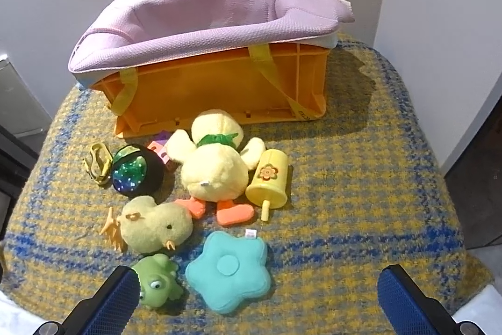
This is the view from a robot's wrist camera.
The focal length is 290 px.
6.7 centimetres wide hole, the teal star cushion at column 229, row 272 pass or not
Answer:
no
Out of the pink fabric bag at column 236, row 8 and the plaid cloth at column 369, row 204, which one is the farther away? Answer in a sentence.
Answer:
Depth comparison of the pink fabric bag at column 236, row 8 and the plaid cloth at column 369, row 204: the farther is the pink fabric bag.
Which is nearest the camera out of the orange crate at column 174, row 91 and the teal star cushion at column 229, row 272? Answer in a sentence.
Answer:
Of the two, the orange crate at column 174, row 91 and the teal star cushion at column 229, row 272, the one nearest the camera is the teal star cushion.
